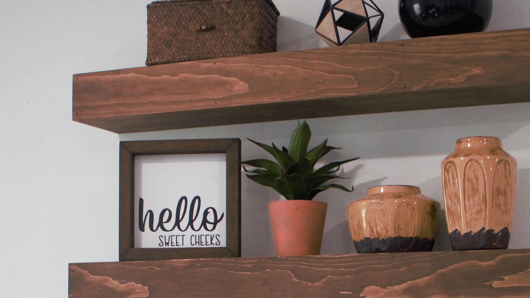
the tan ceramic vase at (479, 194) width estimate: 0.09 m
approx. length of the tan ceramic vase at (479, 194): 0.15 m
